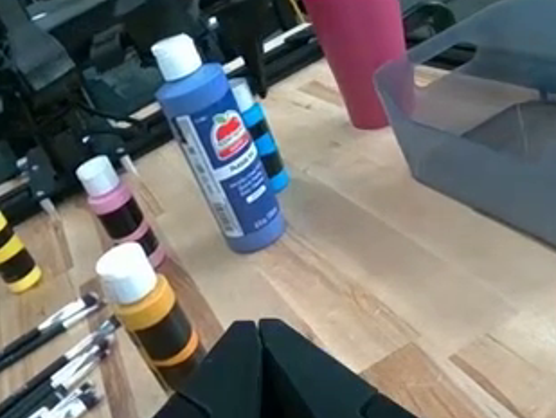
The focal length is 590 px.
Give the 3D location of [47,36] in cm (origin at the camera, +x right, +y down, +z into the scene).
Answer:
(-25.3, -18.9, 62.4)

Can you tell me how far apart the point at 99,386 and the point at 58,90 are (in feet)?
1.25

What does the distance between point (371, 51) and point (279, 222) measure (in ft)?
0.56

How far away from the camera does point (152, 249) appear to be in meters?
0.48

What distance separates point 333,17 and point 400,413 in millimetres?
465

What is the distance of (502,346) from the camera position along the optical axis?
30.2cm

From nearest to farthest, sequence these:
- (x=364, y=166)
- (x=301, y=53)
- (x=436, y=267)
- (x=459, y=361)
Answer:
(x=459, y=361)
(x=436, y=267)
(x=364, y=166)
(x=301, y=53)

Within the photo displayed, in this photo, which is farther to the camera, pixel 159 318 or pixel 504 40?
pixel 504 40

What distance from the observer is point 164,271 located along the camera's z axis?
47.2 cm

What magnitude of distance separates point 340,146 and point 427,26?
0.710 ft

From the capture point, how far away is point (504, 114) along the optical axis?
0.49 meters

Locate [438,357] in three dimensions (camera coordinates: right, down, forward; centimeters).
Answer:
(8.2, 7.7, 30.9)

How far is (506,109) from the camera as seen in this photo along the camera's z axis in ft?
1.65

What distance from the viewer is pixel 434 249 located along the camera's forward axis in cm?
38.3

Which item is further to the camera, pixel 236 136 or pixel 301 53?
pixel 301 53

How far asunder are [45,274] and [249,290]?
24.0 centimetres

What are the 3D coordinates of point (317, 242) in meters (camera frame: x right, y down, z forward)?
(0.028, 0.025, 0.434)

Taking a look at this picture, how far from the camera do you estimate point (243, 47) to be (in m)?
0.46

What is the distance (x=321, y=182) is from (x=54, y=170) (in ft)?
1.18

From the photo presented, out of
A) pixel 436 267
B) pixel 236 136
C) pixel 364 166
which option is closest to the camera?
pixel 436 267

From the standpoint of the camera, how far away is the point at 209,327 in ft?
1.28

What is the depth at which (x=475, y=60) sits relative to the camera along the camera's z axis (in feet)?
1.61

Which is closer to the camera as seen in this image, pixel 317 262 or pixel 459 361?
pixel 459 361
